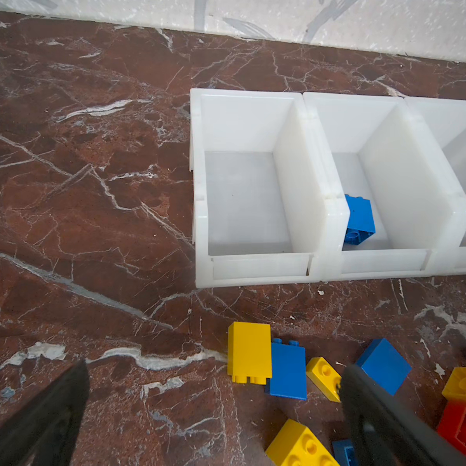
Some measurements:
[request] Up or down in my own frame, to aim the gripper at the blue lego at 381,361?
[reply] down
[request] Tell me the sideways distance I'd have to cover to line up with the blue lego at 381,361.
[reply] right 15.3 cm
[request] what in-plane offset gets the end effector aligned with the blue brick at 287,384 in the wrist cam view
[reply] right 6.4 cm, then down 11.8 cm
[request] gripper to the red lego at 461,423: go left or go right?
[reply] right
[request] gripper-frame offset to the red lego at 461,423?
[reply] right 20.6 cm, then down 14.1 cm, then forward 6.3 cm
